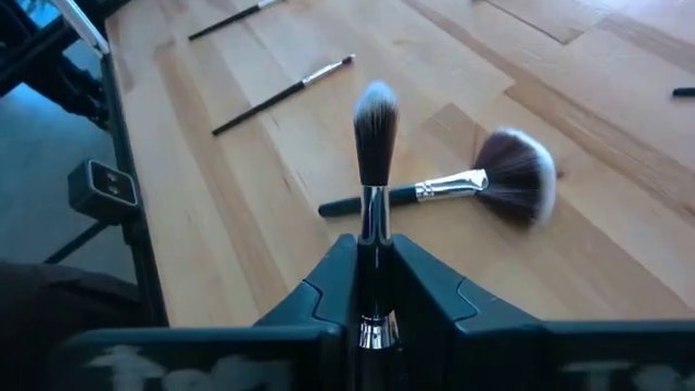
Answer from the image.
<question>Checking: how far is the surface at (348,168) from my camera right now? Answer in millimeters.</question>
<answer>Approx. 276 millimeters</answer>
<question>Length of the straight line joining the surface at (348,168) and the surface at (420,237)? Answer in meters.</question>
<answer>Approx. 0.081 meters</answer>
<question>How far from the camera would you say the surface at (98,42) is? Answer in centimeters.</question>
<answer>Approx. 51.7 centimeters</answer>
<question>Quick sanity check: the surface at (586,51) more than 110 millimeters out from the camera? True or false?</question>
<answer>True</answer>
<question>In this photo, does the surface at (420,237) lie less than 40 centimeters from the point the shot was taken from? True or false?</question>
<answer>True</answer>
